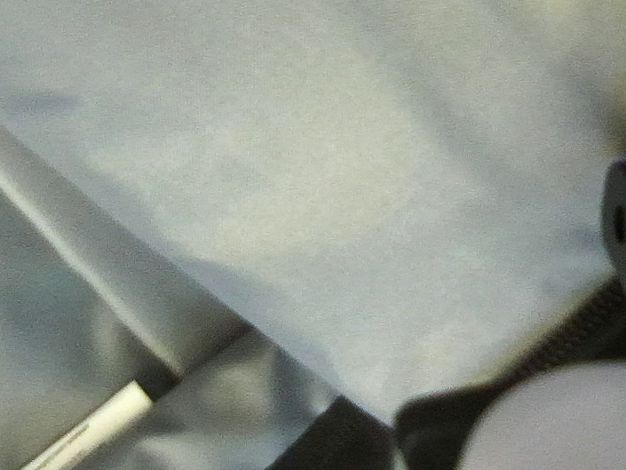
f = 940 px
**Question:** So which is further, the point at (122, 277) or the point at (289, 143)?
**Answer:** the point at (122, 277)

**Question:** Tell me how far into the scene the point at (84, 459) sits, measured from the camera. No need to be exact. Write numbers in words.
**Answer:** twenty-five centimetres

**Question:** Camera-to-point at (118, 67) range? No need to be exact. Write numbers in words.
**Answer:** sixteen centimetres

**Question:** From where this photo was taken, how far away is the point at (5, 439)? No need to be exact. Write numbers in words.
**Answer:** twenty-four centimetres

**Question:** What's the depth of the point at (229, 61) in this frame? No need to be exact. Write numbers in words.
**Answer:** fifteen centimetres

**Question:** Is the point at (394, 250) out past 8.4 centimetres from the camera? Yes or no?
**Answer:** yes

